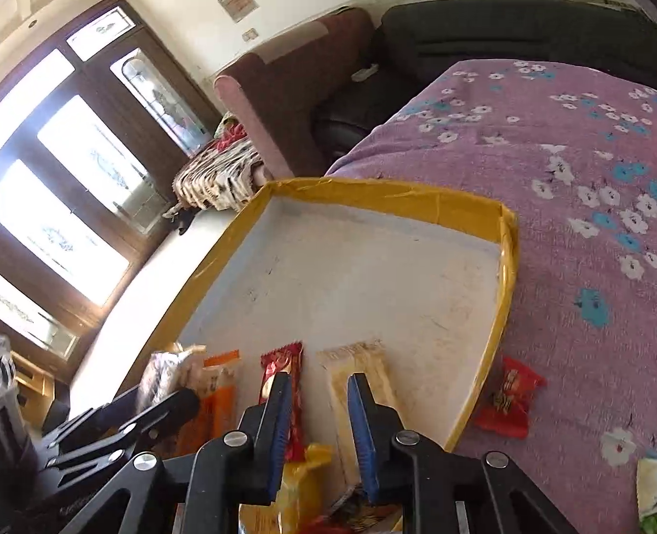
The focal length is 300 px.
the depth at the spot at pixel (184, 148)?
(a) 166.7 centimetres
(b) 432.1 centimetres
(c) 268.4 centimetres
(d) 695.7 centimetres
c
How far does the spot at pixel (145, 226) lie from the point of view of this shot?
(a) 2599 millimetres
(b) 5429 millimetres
a
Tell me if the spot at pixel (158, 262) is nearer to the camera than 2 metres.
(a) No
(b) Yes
a
